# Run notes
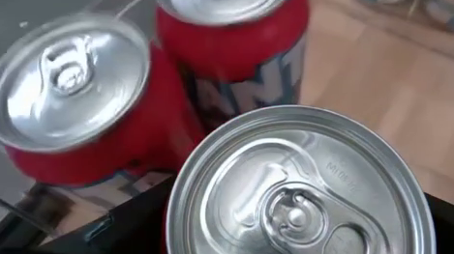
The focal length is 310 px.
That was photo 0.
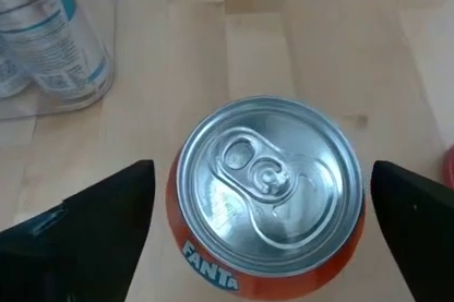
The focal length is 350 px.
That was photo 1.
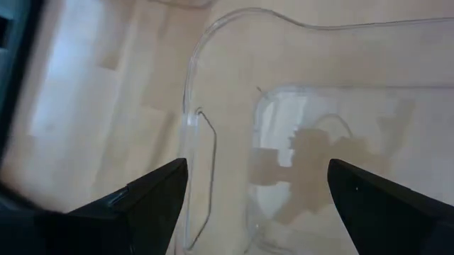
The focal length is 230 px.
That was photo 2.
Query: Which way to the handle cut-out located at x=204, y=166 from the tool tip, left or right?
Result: Left.
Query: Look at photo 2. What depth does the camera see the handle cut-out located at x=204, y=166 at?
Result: 22.5 cm.
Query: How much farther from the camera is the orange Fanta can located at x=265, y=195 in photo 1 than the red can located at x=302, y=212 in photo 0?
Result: 3.9 cm.
